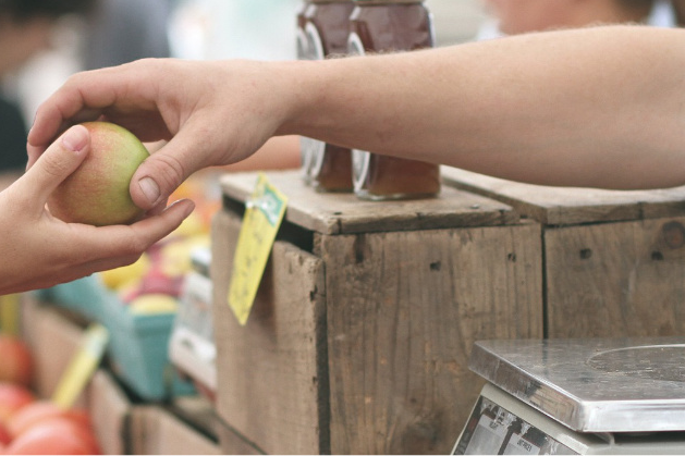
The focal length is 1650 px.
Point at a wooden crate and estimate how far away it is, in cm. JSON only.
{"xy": [634, 258], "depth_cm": 125.0}
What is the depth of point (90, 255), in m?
1.15
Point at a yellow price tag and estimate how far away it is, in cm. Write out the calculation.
Position in the image: (255, 245)
Endpoints: (240, 323), (268, 182)
Span in pixels = √((268 − 240)² + (323 − 182)²) = 144 px
True span ≈ 11.4 cm
Distance = focal length × true span ÷ span in pixels = 1650 × 11.4 ÷ 144 = 130.6 cm
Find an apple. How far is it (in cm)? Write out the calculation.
Position in the image: (102, 180)
Endpoints: (80, 221), (126, 130)
Span in pixels = √((126 − 80)² + (221 − 130)²) = 102 px
True span ≈ 7.4 cm
Distance = focal length × true span ÷ span in pixels = 1650 × 7.4 ÷ 102 = 119.7 cm
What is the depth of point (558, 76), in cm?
124.2
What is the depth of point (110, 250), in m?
1.15
